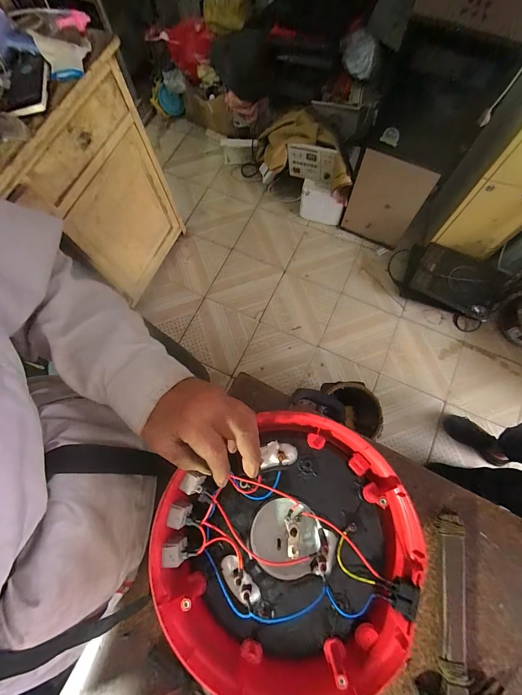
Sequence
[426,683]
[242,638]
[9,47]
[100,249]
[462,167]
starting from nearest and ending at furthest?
[242,638] → [426,683] → [9,47] → [100,249] → [462,167]

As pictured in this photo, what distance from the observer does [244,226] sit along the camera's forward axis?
1427 mm

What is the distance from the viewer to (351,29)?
100.8cm

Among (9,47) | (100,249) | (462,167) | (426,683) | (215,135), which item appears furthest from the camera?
(215,135)

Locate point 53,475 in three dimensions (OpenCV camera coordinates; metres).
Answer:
(-0.206, 0.127, 0.295)

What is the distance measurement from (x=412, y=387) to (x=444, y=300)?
40.2cm

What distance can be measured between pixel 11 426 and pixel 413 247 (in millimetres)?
1544

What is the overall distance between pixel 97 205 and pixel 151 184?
9.32 inches

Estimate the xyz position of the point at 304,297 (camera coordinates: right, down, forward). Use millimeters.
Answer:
(199, -228, 1365)

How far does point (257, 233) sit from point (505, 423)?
1.342 meters

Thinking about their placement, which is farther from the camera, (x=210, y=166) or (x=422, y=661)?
(x=210, y=166)

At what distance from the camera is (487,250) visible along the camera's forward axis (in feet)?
4.166

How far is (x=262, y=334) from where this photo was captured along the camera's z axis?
1.352m

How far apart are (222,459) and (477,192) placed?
4.284 ft

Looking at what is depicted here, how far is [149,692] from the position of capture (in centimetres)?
41.8

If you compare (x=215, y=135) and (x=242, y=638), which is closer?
(x=242, y=638)

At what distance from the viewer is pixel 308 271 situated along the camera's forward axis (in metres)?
1.395

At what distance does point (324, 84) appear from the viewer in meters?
1.167

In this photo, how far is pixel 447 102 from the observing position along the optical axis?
832 millimetres

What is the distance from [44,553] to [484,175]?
4.772 feet

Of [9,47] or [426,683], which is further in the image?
[9,47]

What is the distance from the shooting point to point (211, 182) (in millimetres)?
1475

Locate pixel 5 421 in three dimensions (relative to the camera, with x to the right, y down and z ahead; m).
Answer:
(-0.182, 0.053, 0.212)
